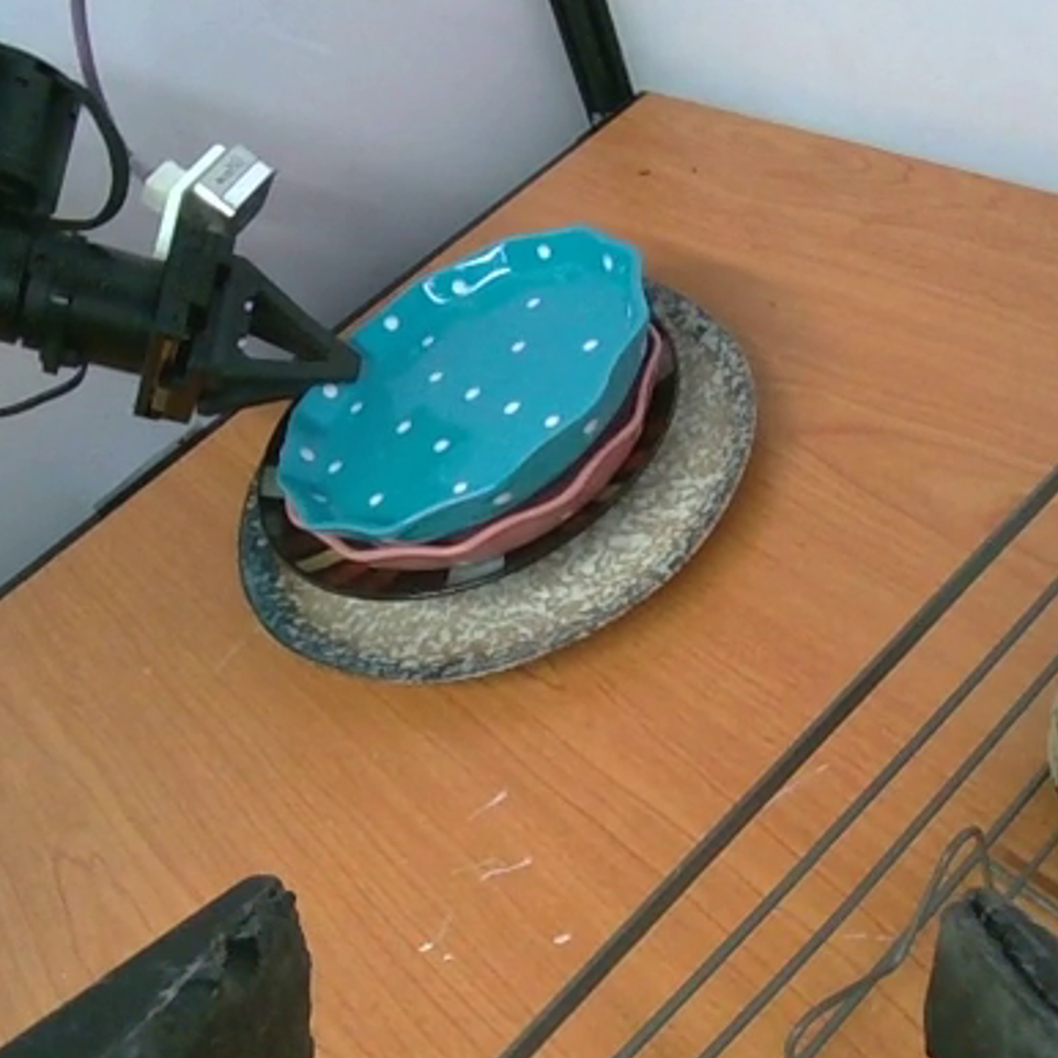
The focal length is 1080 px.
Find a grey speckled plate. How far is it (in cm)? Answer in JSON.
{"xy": [508, 623], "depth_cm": 47.7}
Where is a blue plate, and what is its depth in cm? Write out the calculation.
Location: (502, 363)
Edge pixels: (284, 486), (647, 304)
Apparent size = sqrt((647 - 284)**2 + (486 - 304)**2) = 406 px
True size ~ 19.1 cm
Distance from the camera = focal length * true size / apparent size = 1080 * 19.1 / 406 = 50.8 cm
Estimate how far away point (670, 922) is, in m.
0.38
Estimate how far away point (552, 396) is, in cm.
47.8
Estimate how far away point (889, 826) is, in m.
0.38
